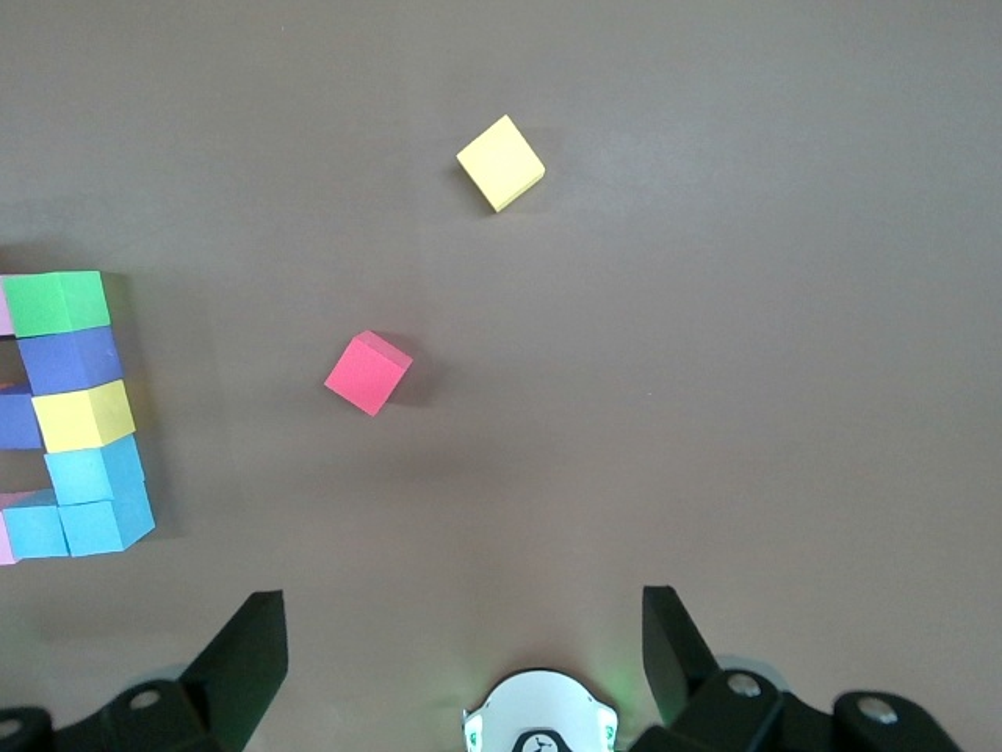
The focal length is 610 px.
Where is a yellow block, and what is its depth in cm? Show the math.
Position in the image: (88, 419)
Opposite edges: (79, 391), (90, 447)
Apparent size = sqrt((90 - 79)**2 + (447 - 391)**2) = 57 px
Physical size ~ 5.9 cm
Distance = focal length * physical size / apparent size = 610 * 5.9 / 57 = 63.1 cm
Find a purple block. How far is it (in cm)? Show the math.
Position in the image: (74, 361)
Opposite edges: (66, 332), (74, 391)
Apparent size = sqrt((74 - 66)**2 + (391 - 332)**2) = 60 px
Physical size ~ 6.1 cm
Distance = focal length * physical size / apparent size = 610 * 6.1 / 60 = 62.0 cm
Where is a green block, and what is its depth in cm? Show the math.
Position in the image: (60, 301)
Opposite edges: (52, 272), (59, 333)
Apparent size = sqrt((59 - 52)**2 + (333 - 272)**2) = 61 px
Physical size ~ 6.0 cm
Distance = focal length * physical size / apparent size = 610 * 6.0 / 61 = 60.0 cm
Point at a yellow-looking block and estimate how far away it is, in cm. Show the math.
Position in the image: (498, 160)
Opposite edges: (480, 135), (522, 191)
Apparent size = sqrt((522 - 480)**2 + (191 - 135)**2) = 70 px
Physical size ~ 6.5 cm
Distance = focal length * physical size / apparent size = 610 * 6.5 / 70 = 56.6 cm
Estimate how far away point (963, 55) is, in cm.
59.9
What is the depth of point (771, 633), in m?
0.727
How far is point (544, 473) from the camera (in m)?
0.693
